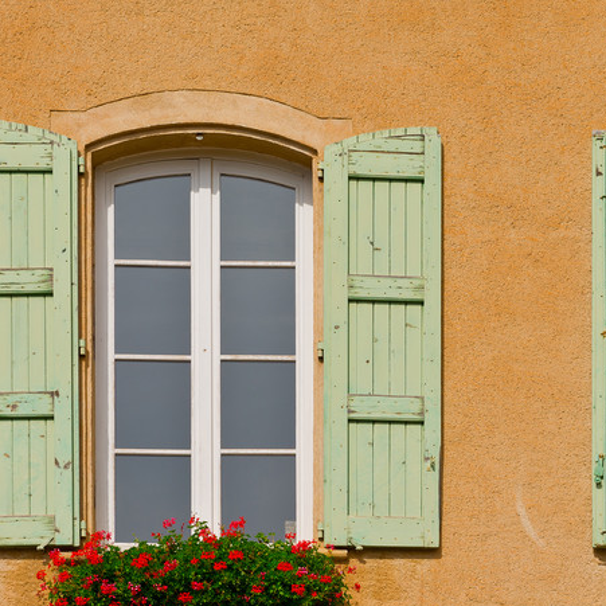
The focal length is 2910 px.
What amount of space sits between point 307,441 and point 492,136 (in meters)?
1.51

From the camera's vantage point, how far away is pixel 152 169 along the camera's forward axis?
12520 millimetres

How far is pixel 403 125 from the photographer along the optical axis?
12262 mm

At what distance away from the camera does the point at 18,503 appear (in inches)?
462

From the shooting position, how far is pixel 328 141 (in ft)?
40.0

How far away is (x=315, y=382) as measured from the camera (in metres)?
12.1

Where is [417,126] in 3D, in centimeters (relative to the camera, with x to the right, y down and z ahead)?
(48, -74, 1221)

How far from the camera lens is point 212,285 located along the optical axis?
40.6 feet

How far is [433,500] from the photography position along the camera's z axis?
39.1 ft

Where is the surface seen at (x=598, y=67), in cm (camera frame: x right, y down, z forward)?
(126, -100, 1240)

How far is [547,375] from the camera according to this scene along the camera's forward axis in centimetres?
1212

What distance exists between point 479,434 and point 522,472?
24 centimetres

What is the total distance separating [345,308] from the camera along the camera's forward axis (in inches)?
472

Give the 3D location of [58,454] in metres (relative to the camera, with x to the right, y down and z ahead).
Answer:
(-0.99, 0.61, 11.77)

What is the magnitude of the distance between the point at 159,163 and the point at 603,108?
192cm

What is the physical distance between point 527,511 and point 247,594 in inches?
54.4

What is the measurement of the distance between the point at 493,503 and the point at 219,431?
121cm

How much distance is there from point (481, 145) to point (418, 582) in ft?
6.12
